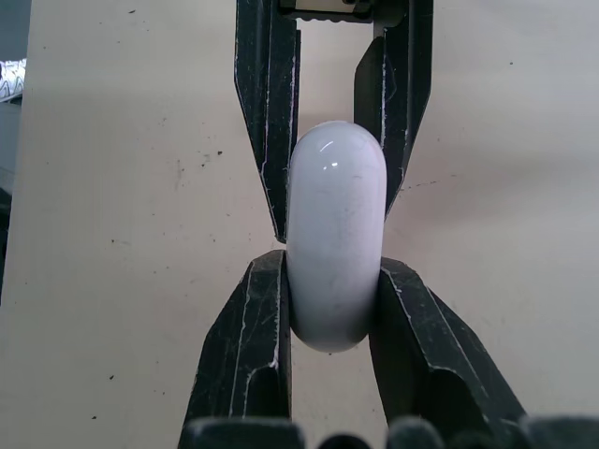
Query: Estimate the distance from the camera to the spot at pixel (x=209, y=175). Use cm. Tell me briefly.
Result: Its depth is about 16.5 centimetres.
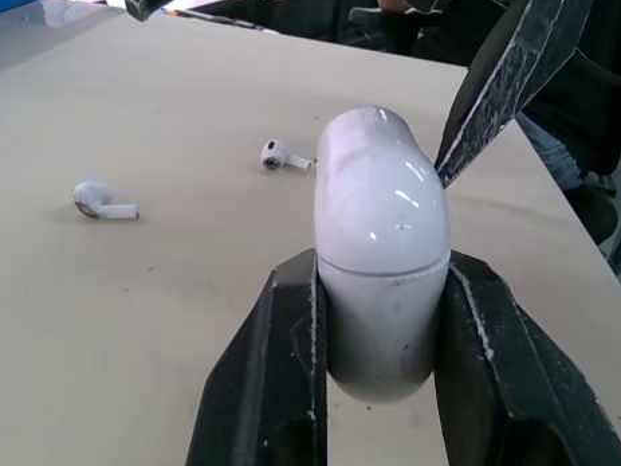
Query: Estimate the distance from the camera to the spot at pixel (x=276, y=356). Use cm. Tell me briefly.
Result: Its depth is about 6.6 centimetres.
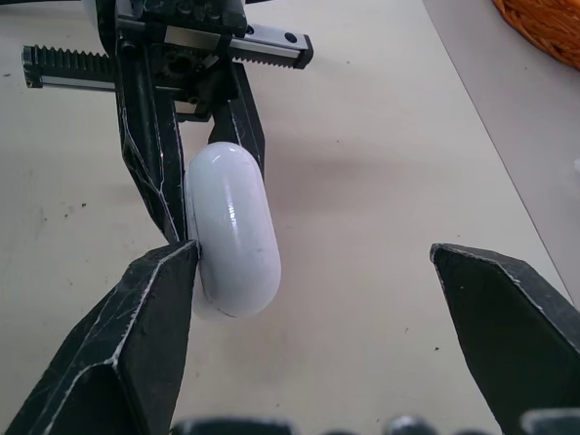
Query: Estimate the distance from the camera to the spot at pixel (x=64, y=282). Use cm. Tell me briefly.
Result: Its depth is about 17.9 centimetres.
